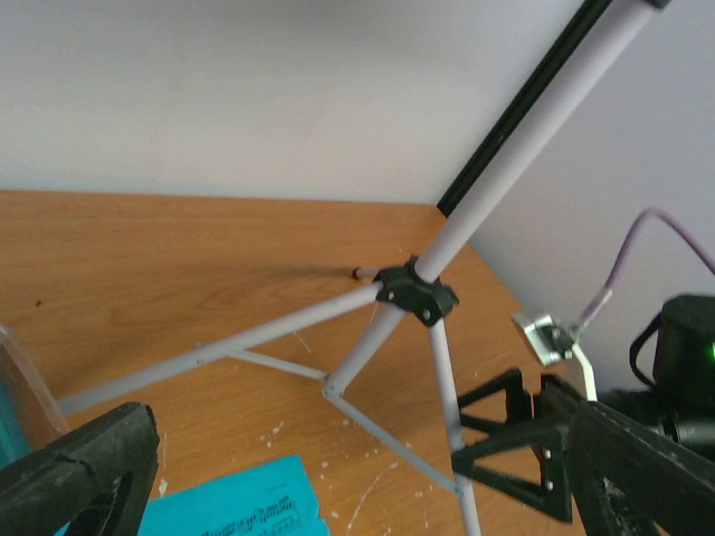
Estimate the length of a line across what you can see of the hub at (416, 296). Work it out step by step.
True size ≈ 5.6 cm
Edge pixels: (386, 268), (440, 319)
Apparent size = √((440 − 386)² + (319 − 268)²) = 74 px
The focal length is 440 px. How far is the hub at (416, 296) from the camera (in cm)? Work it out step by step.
Depth = focal length × true size / apparent size = 440 × 5.6 / 74 = 33.3 cm
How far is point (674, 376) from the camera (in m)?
0.302
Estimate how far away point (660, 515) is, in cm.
6.6
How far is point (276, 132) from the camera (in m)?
0.632
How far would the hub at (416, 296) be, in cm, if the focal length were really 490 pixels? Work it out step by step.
Depth = focal length × true size / apparent size = 490 × 5.6 / 74 = 37.1 cm
